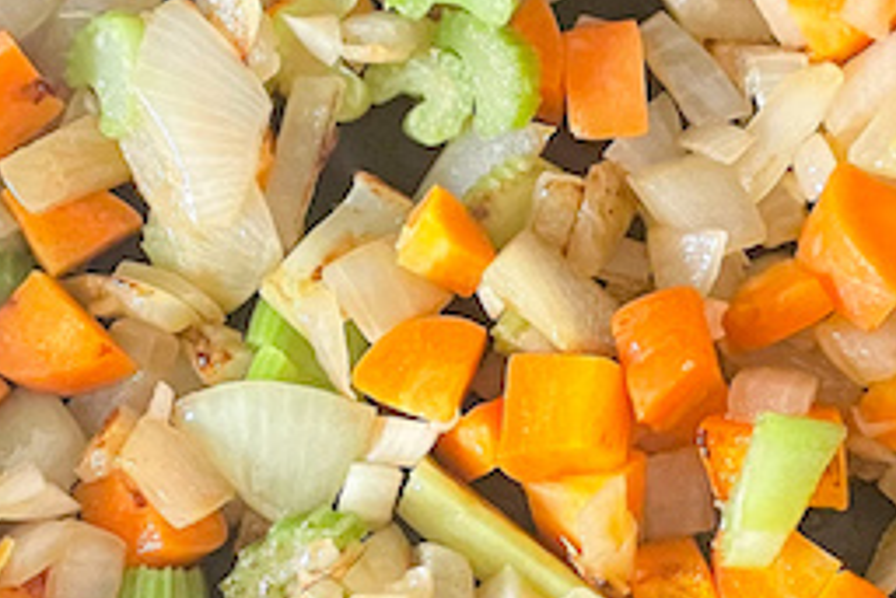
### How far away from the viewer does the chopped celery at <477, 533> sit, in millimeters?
384

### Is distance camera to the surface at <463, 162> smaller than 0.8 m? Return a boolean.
True

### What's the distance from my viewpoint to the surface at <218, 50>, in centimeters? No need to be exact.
38

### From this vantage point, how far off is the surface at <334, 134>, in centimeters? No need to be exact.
40

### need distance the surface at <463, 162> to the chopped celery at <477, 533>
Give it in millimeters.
58

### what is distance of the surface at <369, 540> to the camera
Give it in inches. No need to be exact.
15

